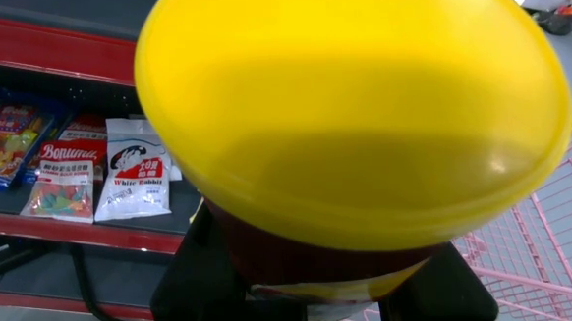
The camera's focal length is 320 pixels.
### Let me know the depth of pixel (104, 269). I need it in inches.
36 inches.

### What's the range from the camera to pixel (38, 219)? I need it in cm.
58 centimeters.

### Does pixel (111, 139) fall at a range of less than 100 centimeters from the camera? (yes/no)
Yes.

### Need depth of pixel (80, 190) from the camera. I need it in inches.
24 inches.

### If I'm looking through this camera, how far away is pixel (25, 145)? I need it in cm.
63 centimeters.

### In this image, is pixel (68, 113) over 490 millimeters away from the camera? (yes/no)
Yes.

